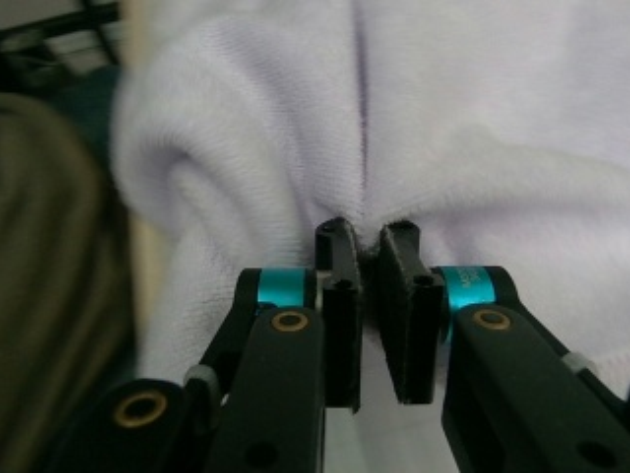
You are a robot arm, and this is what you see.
Find the distance between the spot at (81, 306) and the camera.
Options: 46.2 cm | 12.0 cm | 23.5 cm

23.5 cm

Find the distance between the towel seen at (493, 127) and the camera.
Options: 15.2 cm | 45.0 cm | 26.1 cm

15.2 cm

Find the distance between the spot at (73, 209) and the camera.
Options: 7.6 cm | 4.2 cm | 14.0 cm | 25.6 cm

25.6 cm

Find the distance between the spot at (195, 253) and the camera.
Options: 4.8 cm | 8.1 cm | 13.7 cm

13.7 cm

